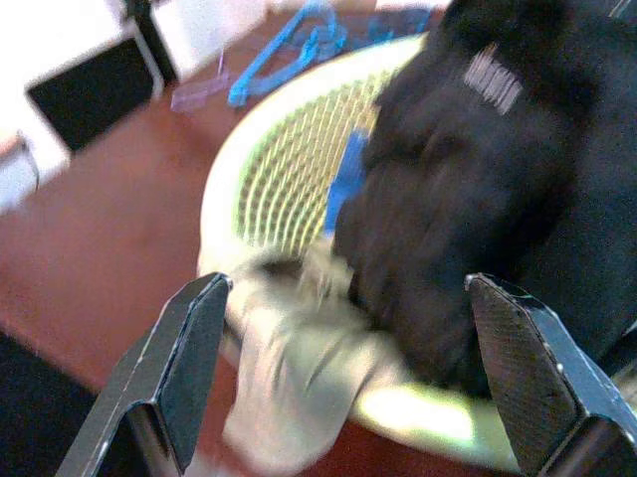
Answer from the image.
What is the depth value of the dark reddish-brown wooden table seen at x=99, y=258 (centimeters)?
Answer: 37.3cm
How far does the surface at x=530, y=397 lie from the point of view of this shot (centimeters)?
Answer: 7.8cm
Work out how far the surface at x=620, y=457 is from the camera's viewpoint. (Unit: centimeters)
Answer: 6.3cm
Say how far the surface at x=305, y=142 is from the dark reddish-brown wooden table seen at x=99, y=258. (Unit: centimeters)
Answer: 22.6cm
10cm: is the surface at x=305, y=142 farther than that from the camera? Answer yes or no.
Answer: yes
